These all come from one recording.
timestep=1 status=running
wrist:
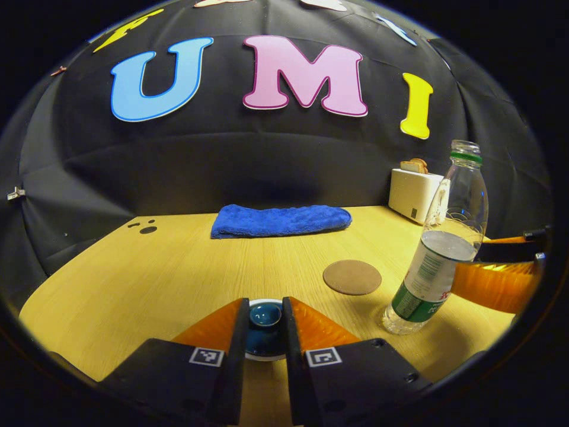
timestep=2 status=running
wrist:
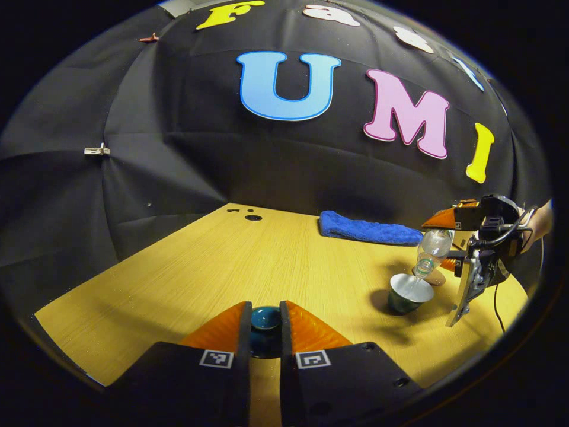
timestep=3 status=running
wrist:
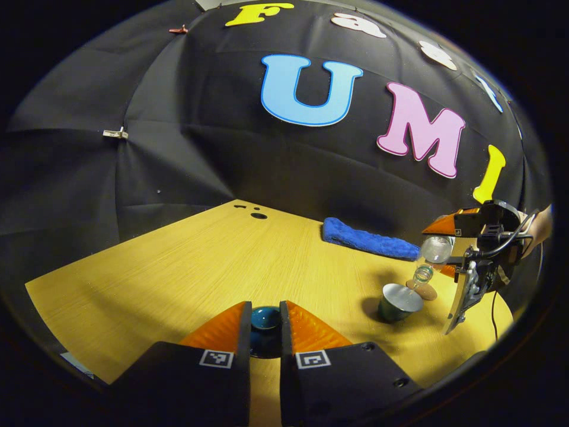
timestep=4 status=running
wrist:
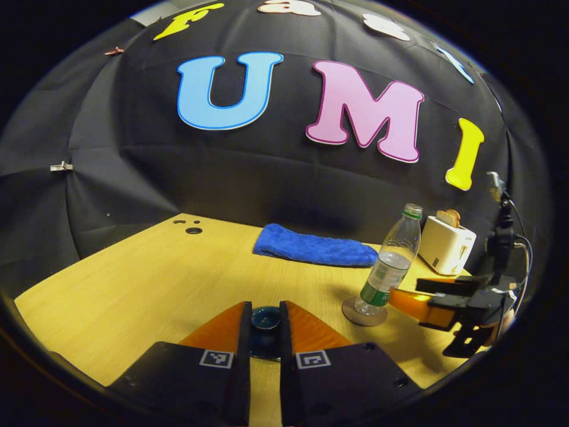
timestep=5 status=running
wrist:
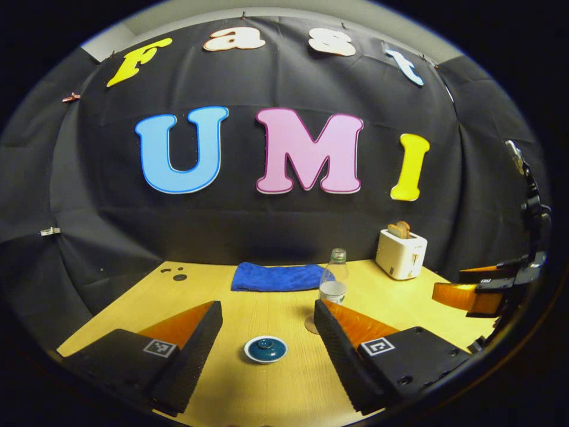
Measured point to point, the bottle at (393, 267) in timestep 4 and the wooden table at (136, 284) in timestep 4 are 442 millimetres apart.
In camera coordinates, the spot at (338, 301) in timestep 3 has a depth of 267 millimetres.
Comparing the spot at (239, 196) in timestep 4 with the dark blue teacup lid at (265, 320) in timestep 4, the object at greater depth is the spot at (239, 196) in timestep 4.
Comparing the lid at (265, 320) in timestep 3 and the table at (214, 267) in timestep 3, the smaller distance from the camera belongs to the lid.
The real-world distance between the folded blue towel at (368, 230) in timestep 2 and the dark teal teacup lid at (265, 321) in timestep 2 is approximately 543 millimetres.
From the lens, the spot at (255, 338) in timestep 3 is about 96 millimetres away.
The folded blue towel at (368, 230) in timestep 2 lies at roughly 571 millimetres from the camera.
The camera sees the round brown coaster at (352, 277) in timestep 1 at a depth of 271 millimetres.
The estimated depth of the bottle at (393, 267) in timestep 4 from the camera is 234 millimetres.
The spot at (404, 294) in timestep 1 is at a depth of 145 millimetres.
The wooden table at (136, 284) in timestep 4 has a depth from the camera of 251 millimetres.
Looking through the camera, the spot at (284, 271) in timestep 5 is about 676 millimetres away.
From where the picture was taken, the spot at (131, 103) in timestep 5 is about 422 millimetres away.
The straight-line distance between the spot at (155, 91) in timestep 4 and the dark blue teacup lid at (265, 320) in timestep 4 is 775 millimetres.
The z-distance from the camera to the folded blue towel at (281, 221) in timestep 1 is 504 millimetres.
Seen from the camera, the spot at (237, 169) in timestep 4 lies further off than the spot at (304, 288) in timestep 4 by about 191 millimetres.
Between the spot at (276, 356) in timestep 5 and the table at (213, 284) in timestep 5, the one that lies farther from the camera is the table at (213, 284) in timestep 5.
